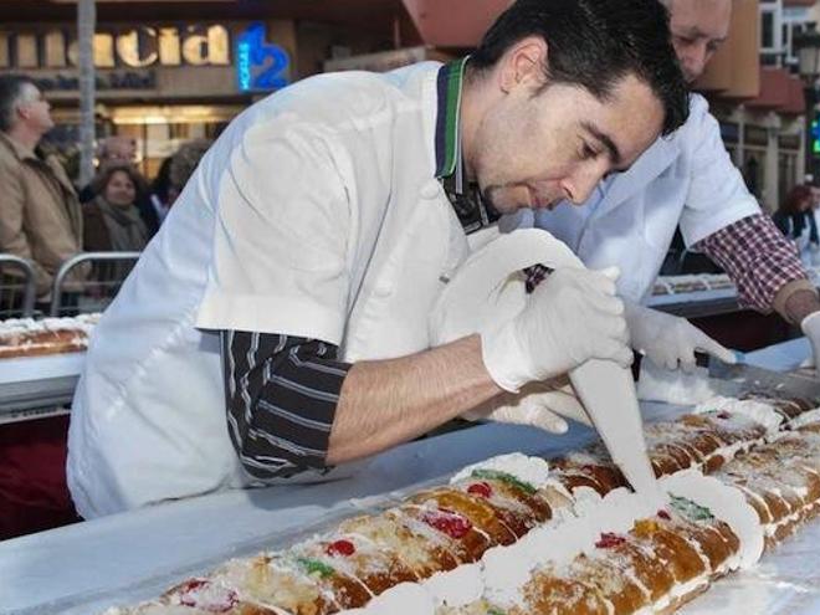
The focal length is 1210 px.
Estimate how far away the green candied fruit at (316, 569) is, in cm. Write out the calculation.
Edge pixels: (298, 560), (334, 571)
Real size: about 4.0 cm
Apparent size = sqrt((334 - 298)^2 + (571 - 560)^2) = 38 px
Distance from the camera = focal length * real size / apparent size = 1210 * 4.0 / 38 = 127.4 cm
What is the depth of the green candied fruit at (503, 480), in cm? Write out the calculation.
Edge pixels: (476, 476), (537, 490)
Real size: about 8.3 cm
Apparent size = sqrt((537 - 476)^2 + (490 - 476)^2) = 63 px
Distance from the camera = focal length * real size / apparent size = 1210 * 8.3 / 63 = 159.4 cm
